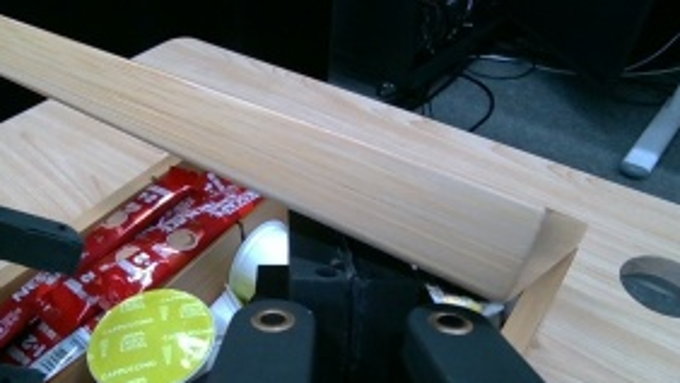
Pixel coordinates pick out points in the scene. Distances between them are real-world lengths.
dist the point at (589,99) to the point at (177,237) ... 172 cm
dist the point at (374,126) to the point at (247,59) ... 19 cm
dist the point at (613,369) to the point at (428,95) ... 149 cm
